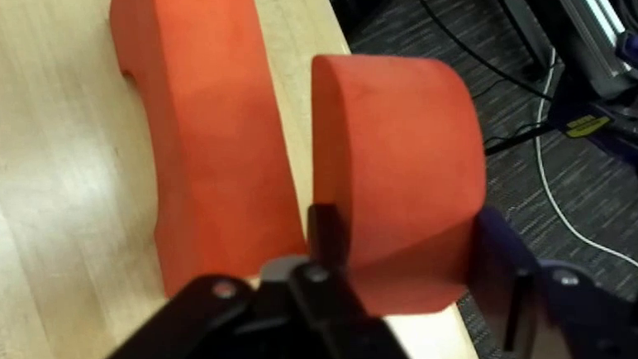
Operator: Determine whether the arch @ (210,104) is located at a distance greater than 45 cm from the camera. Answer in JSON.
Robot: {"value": false}
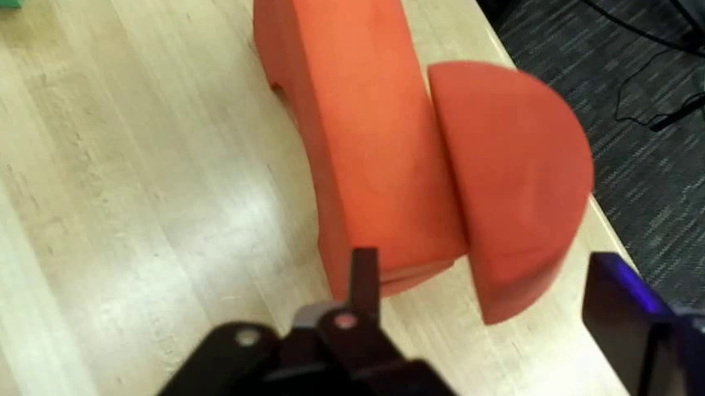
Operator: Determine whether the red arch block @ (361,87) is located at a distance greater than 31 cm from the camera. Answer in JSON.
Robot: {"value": false}
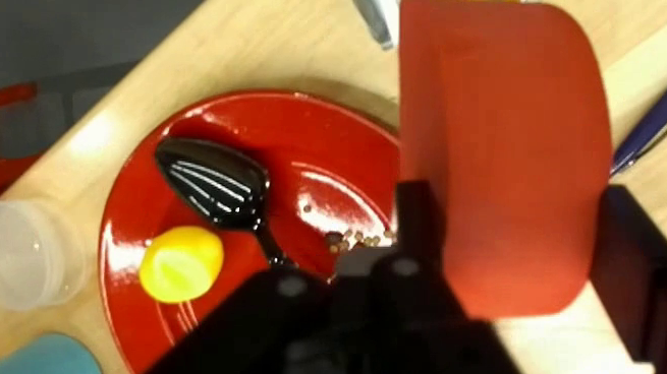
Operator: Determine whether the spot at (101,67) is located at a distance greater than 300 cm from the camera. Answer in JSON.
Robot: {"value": false}
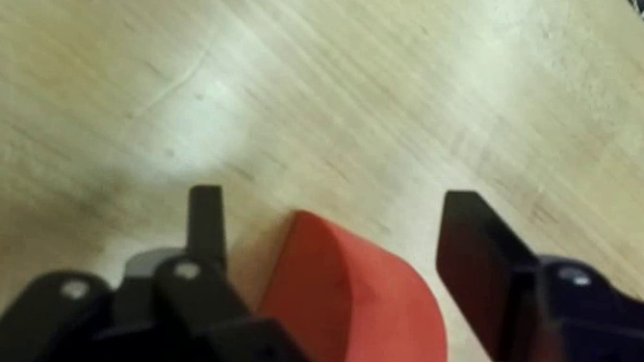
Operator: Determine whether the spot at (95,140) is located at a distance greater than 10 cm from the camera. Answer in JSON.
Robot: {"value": true}
